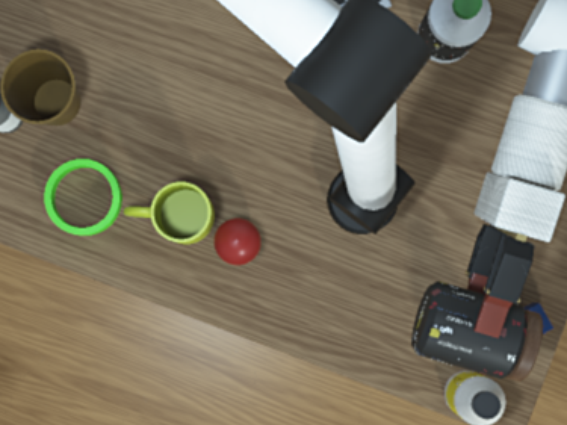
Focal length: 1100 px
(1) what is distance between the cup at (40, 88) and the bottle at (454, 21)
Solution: 1.7 ft.
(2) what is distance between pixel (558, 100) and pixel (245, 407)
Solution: 4.2 ft.
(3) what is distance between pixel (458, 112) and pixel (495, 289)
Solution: 1.3 ft.
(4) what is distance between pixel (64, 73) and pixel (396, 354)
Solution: 1.7 ft.
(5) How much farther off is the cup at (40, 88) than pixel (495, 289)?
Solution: 1.1 ft.
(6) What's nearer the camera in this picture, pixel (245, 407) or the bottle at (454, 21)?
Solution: The bottle at (454, 21).
